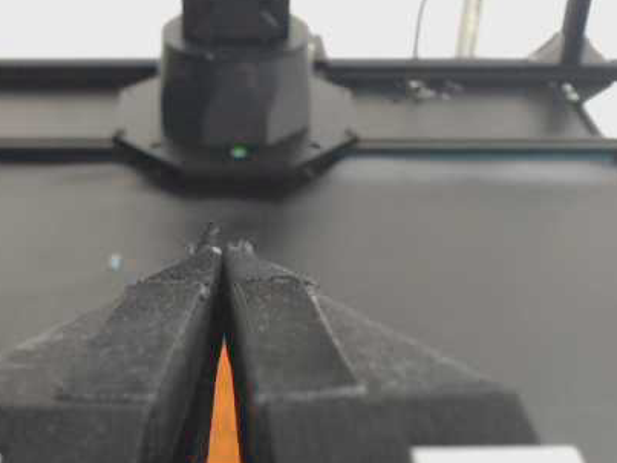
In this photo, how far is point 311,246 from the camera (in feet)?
2.359

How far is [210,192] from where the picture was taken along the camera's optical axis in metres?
0.782

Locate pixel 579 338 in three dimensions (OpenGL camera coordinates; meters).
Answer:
(0.174, -0.068, -0.639)

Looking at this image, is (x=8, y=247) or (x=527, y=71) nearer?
(x=8, y=247)

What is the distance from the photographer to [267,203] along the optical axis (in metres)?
0.770

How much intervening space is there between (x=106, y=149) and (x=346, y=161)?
207mm

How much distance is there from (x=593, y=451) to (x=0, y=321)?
369 millimetres

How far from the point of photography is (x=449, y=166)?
2.760ft

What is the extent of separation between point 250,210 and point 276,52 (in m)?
0.125

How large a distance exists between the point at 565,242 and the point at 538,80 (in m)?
0.326

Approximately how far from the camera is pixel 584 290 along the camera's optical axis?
0.686 m

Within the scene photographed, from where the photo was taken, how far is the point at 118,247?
705 millimetres

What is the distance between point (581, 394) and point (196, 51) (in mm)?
378

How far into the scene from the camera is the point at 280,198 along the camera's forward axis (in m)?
0.779

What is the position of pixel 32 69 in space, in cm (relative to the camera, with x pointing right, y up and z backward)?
(-27.7, 16.3, -96.3)

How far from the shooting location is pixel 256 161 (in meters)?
0.788

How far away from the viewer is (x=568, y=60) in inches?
40.68

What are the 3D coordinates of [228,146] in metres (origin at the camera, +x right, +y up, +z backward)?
(-0.065, 0.070, -0.796)

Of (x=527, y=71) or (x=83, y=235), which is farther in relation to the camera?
(x=527, y=71)

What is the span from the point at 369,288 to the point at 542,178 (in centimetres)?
23.3
